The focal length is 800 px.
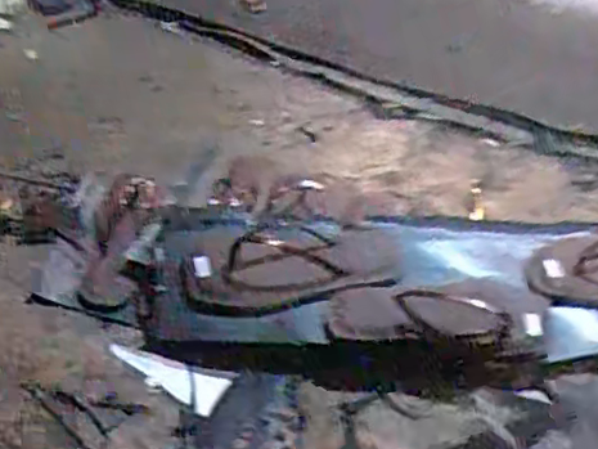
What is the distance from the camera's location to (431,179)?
114.7 cm

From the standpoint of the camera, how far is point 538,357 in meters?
0.83

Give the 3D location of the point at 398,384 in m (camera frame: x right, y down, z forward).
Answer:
(0.105, 0.169, 0.844)

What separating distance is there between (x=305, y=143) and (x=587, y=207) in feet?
1.36

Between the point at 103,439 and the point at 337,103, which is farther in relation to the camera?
the point at 337,103

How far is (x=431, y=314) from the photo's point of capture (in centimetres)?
85.9

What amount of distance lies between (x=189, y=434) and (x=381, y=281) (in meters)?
0.26

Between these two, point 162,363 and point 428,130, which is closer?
point 162,363

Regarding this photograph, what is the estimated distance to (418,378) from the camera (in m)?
0.84

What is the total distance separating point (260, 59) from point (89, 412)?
2.230ft

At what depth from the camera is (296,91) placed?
123.5cm

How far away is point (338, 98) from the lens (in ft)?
4.13

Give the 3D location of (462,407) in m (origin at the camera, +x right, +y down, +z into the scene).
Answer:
(0.169, 0.189, 0.826)

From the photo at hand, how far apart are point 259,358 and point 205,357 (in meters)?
0.06

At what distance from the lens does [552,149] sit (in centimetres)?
119.6

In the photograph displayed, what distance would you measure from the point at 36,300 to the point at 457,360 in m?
0.47

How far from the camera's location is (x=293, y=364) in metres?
0.85

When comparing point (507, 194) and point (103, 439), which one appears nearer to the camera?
point (103, 439)

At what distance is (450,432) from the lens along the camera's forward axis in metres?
0.82

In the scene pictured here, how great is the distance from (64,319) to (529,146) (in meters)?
0.71

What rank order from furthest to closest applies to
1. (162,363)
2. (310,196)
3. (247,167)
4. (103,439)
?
(247,167) → (310,196) → (162,363) → (103,439)

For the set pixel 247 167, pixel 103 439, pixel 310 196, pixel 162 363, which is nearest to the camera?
pixel 103 439

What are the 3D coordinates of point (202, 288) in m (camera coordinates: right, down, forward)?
(-0.106, 0.070, 0.873)
